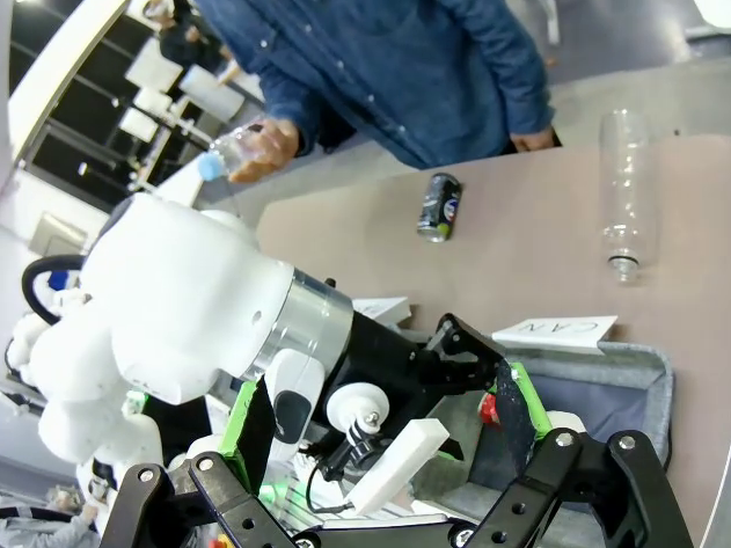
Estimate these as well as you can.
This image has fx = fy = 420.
How far is pixel (672, 159) to pixel (640, 129)?
A: 13.6 cm
B: 6.9 cm

B

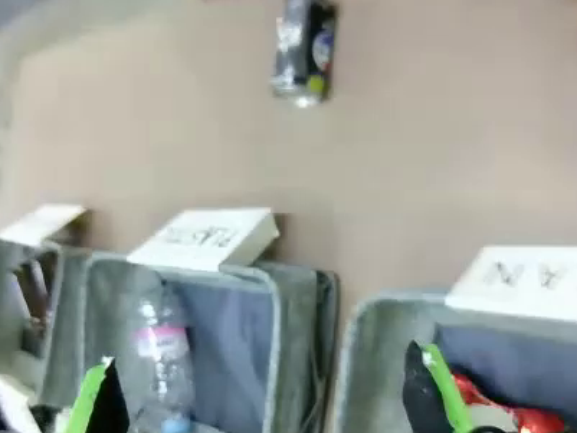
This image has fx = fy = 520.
How far is pixel (571, 120) to pixel (3, 344)?
A: 86.7 cm
B: 125.7 cm
C: 264.6 cm
D: 182.4 cm

A

